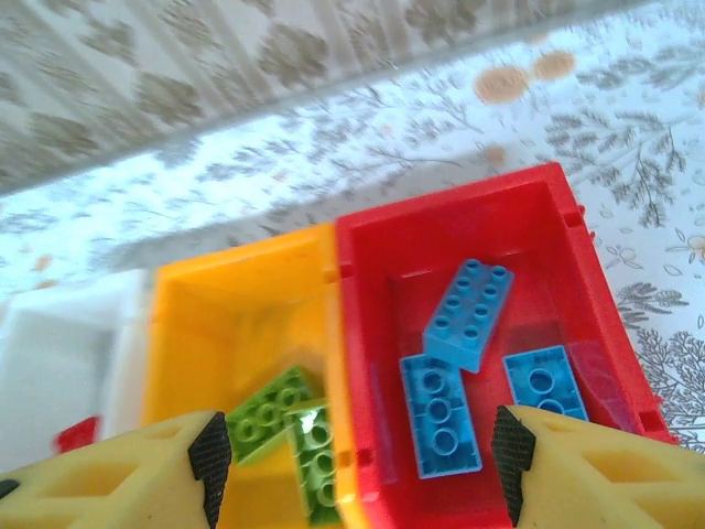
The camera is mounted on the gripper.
What distance separates point (302, 60) from the red lego at (75, 433) in mm?
Somewhere around 353 mm.

Quick one: depth of the red container at (551, 193) in mm?
I'd say 206 mm.

The white container at (55, 353) is how far from the camera in mm?
Estimated at 319 mm.

How far back from the lens is point (130, 465) in mm?
Estimated at 69 mm.

camera to point (479, 384) distance pls
I need it in mm.
Maybe 252 mm.

What's the depth to the red lego at (75, 433) in mm?
It's roughly 284 mm from the lens.

Distance, the red container at (551, 193) to the yellow-orange container at (237, 303) in mm?
Roughly 210 mm in a straight line.

Measured from the camera, is the yellow-orange container at (237, 303) farther than point (302, 60)? Yes or no?
No

